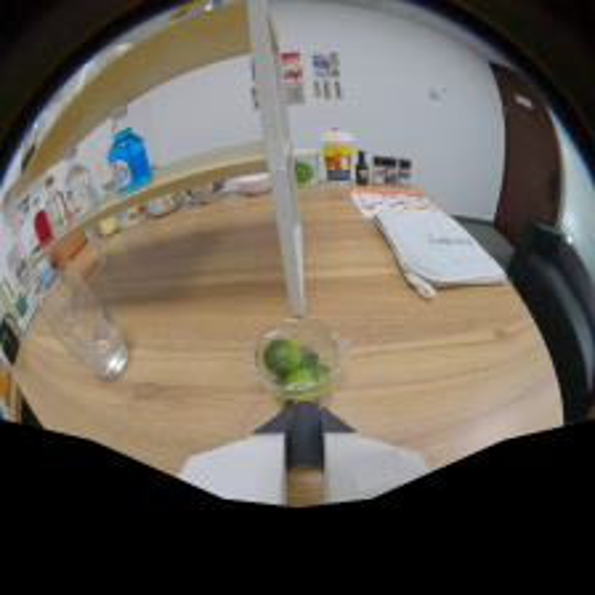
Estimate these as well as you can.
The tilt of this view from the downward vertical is 46 degrees.
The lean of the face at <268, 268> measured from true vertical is 90 degrees.
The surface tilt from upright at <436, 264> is 88 degrees.
